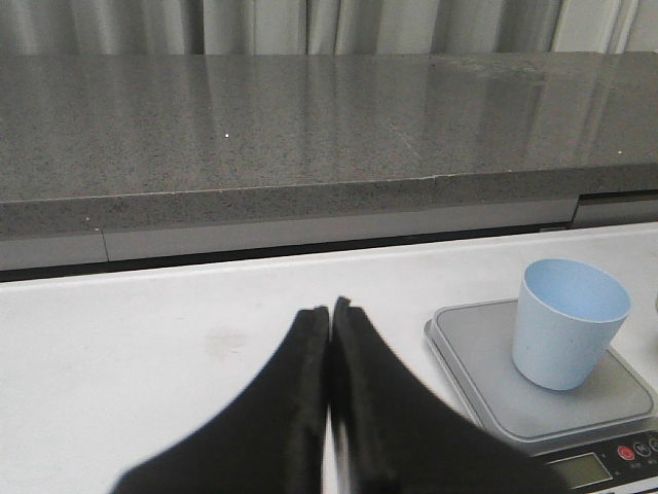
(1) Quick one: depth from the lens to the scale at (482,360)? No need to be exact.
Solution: 0.42 meters
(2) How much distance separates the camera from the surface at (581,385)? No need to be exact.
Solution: 0.40 meters
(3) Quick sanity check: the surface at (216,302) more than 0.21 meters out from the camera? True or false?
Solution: true
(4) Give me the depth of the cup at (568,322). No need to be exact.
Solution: 0.35 meters
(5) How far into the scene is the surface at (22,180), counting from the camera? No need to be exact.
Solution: 0.53 meters
